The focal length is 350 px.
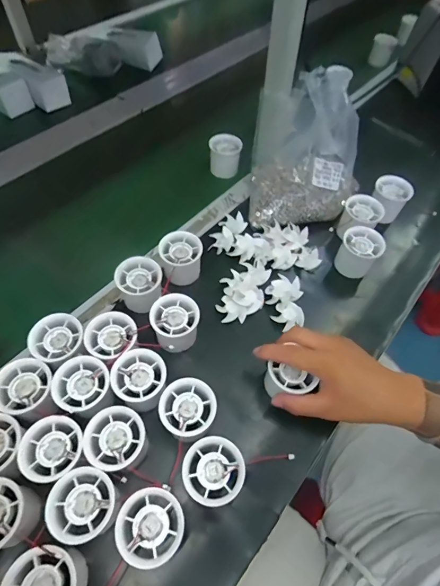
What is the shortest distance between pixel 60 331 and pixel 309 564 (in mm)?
423

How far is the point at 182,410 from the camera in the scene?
1.180 feet

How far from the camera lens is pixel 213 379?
0.433 m

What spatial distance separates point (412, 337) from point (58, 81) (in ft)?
4.720

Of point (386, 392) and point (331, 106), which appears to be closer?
point (386, 392)

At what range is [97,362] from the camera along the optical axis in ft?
1.225

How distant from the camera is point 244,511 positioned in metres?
0.355

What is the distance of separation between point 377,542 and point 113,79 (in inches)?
39.94

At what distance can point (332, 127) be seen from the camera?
1.627 ft

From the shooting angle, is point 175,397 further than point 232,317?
No

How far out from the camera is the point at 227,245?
51.2 cm

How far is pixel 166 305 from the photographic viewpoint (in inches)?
16.55

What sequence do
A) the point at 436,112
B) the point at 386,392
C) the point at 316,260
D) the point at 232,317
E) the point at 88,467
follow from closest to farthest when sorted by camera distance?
the point at 88,467
the point at 386,392
the point at 232,317
the point at 316,260
the point at 436,112

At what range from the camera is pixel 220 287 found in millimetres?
485

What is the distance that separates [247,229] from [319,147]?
0.528 feet

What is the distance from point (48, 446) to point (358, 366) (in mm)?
315

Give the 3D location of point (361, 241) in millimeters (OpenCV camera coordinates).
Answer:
(201, -73, 498)

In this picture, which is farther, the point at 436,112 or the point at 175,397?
the point at 436,112

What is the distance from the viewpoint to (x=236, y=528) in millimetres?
351

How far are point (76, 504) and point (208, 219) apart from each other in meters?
0.415

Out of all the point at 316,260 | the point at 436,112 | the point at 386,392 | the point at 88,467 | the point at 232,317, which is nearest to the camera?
the point at 88,467

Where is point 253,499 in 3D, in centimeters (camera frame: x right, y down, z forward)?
(3.4, 21.0, 35.8)

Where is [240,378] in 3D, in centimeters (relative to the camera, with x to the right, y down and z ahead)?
(2.6, 11.0, 45.5)
